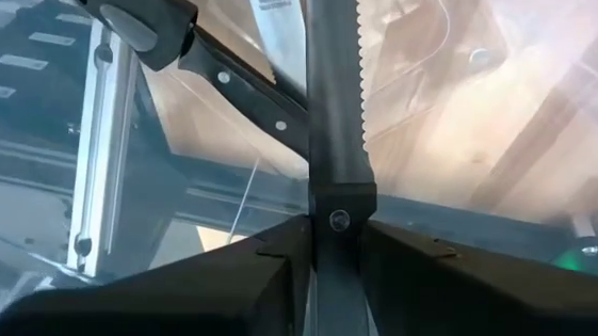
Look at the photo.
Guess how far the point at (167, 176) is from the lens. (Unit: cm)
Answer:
About 29.2 centimeters
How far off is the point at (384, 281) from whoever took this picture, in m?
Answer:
About 0.079 meters
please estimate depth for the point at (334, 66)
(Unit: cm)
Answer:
About 10.2 centimeters
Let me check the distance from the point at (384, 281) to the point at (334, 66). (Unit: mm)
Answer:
About 61 millimeters
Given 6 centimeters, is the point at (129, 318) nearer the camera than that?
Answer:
Yes
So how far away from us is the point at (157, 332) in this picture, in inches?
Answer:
About 1.3 inches
